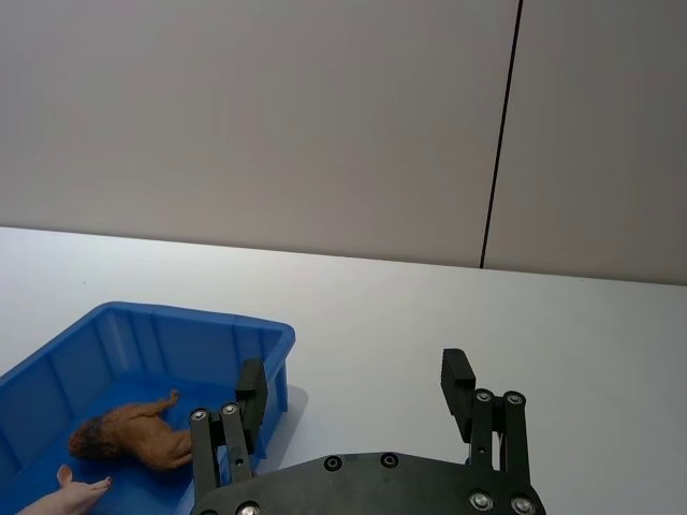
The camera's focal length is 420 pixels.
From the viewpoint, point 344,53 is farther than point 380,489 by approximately 39.0 cm.
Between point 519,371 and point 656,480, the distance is 12.4 cm.
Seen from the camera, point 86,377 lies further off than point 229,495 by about 23.6 cm.
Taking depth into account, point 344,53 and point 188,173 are 27.8 cm apart.
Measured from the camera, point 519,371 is 39.6 cm away.
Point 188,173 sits 61.0 cm from the camera.
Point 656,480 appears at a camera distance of 29.6 cm.
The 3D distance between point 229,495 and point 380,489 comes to 4.0 cm.
